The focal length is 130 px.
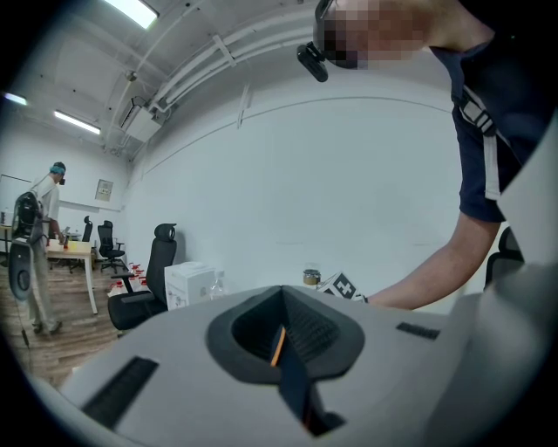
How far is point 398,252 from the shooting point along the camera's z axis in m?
0.55

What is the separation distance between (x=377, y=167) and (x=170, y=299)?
1589mm

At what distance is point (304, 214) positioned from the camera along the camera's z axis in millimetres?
747

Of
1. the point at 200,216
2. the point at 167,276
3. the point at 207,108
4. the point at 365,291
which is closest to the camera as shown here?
the point at 365,291

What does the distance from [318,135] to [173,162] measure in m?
1.80

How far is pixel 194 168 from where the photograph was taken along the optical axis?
1174 mm

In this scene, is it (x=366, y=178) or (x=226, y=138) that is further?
(x=226, y=138)

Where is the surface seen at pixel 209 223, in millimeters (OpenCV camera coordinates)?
(-562, 12, 999)

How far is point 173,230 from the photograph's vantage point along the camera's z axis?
3.421 ft

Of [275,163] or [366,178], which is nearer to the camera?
[366,178]

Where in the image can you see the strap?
[292, 385]

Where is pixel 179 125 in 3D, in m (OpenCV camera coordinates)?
(-1.692, -1.653, 1.604)

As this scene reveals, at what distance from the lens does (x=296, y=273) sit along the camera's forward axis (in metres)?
0.72

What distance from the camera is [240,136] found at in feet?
3.28

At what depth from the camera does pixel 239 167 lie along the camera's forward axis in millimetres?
955

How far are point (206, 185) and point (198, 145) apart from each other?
0.62 m

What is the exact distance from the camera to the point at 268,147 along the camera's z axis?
88.4 centimetres

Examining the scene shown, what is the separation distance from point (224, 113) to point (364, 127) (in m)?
1.41
